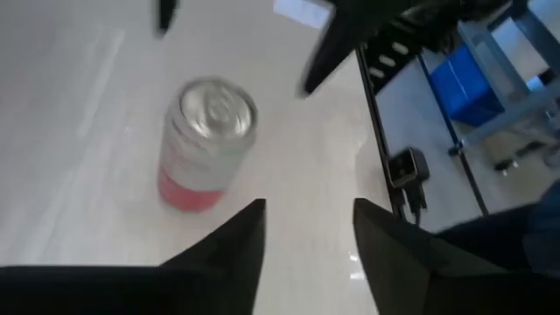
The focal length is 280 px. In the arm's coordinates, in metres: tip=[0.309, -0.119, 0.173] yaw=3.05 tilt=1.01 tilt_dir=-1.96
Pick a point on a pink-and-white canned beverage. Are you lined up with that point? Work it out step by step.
Pink-and-white canned beverage: at (211, 118)
Where the gripper would land, going straight down: (206, 287)
Error right in the image ≈ -0.036 m
Error up in the image ≈ 0.081 m
Image right, in the arm's axes = (cos(yaw), sin(yaw)) = (cos(3.05), sin(3.05)) = (-0.996, 0.091)
Image up, in the arm's axes = (-sin(yaw), cos(yaw)) = (-0.091, -0.996)
Move = error right * image right + error up * image up = -0.036 * (-0.996, 0.091) + 0.081 * (-0.091, -0.996) = (0.028, -0.084) m
New position = tip + move = (0.309, -0.119) + (0.028, -0.084) = (0.337, -0.203) m
Distance to move = sqrt(0.028^2 + (-0.084)^2) = 0.089 m
Lined up (within 0.02 m)? 0.089 >= 0.02, so no
